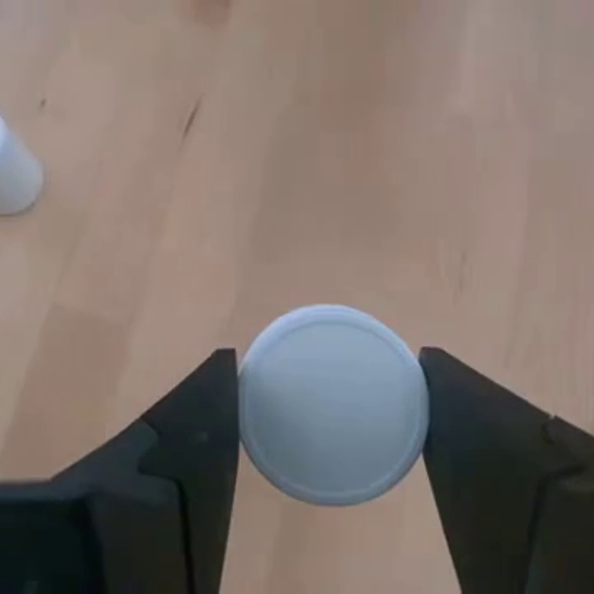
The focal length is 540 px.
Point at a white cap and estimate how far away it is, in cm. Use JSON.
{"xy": [332, 378], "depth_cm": 10.2}
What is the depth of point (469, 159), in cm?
30.3
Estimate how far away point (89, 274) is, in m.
0.288
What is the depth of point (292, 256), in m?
0.290
